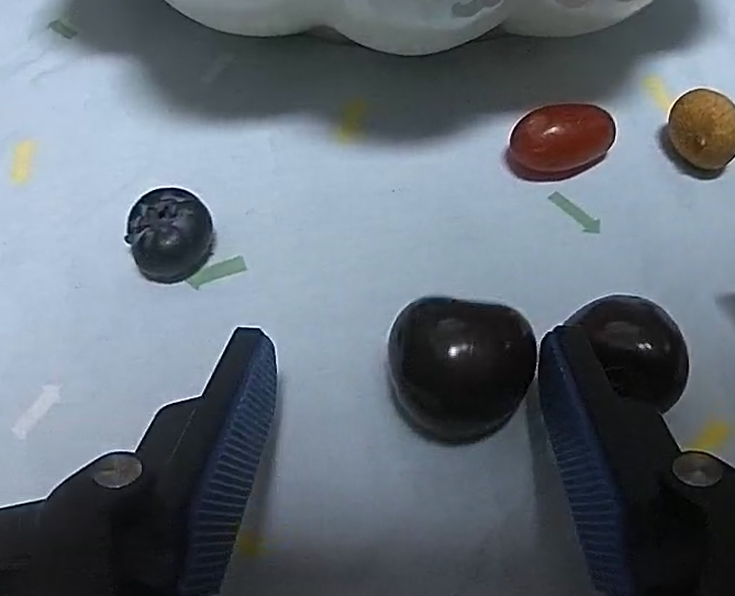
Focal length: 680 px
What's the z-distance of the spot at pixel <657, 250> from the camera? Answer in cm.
15.8

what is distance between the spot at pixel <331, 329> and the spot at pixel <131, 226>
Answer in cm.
5.3

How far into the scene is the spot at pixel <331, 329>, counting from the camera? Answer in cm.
14.8

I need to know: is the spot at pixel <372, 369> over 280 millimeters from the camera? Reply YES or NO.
NO

